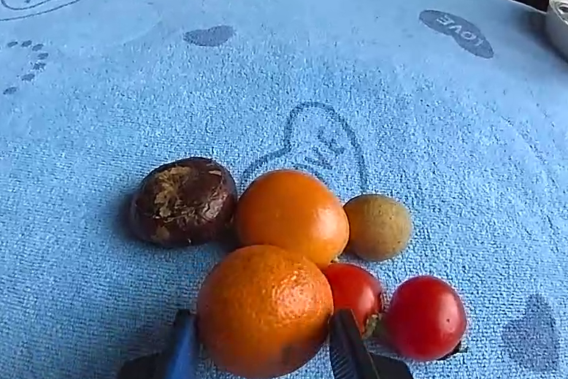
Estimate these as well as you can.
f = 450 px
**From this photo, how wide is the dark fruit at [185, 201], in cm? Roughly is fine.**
4 centimeters

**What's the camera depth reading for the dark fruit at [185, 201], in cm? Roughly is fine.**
16 centimeters

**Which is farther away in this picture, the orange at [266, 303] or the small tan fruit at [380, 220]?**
The small tan fruit

